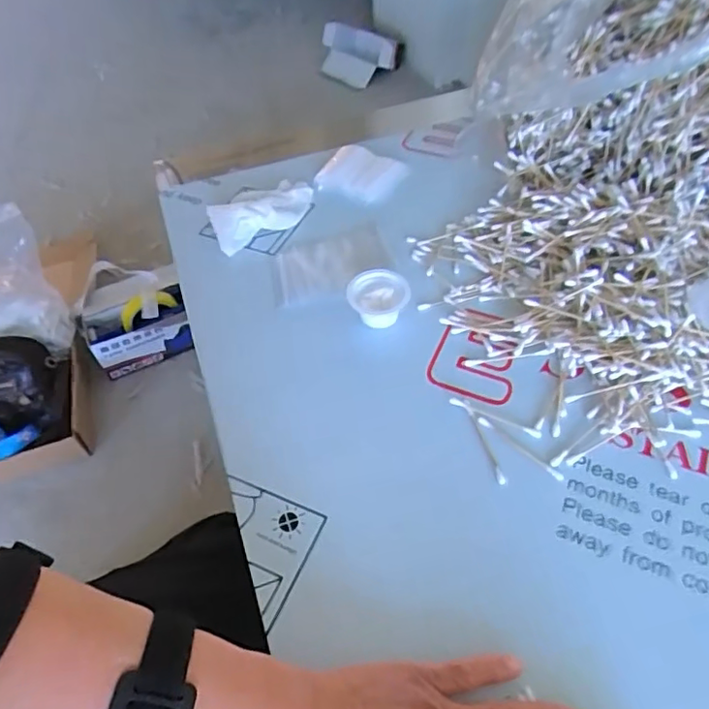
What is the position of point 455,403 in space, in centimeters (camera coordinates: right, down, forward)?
(8.0, 3.9, 44.5)

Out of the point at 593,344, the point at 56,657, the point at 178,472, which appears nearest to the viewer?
the point at 56,657

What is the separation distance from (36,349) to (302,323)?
630 millimetres

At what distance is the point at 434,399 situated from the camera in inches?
17.69

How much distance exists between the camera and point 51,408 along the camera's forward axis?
95.0 centimetres

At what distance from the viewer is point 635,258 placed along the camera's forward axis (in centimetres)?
47.9

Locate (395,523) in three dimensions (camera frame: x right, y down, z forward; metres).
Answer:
(0.029, 0.118, 0.395)

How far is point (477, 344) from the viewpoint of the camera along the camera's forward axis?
483 millimetres

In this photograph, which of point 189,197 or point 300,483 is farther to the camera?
point 189,197

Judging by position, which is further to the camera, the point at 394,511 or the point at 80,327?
the point at 80,327

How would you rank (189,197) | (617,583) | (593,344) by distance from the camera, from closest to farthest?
(617,583)
(593,344)
(189,197)

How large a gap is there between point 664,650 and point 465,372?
0.228m

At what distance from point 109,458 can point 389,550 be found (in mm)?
712

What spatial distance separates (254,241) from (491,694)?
1.441 ft

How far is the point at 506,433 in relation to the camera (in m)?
0.429

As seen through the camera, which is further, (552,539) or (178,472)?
(178,472)

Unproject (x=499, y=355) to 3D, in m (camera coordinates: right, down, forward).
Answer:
(0.122, 0.001, 0.475)

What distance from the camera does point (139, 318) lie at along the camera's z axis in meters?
1.001

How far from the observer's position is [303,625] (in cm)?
35.7

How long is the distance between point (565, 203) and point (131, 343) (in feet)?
2.546

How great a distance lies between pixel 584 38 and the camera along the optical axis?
0.521 metres

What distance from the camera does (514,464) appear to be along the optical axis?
0.415 m

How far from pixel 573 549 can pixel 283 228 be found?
399 mm
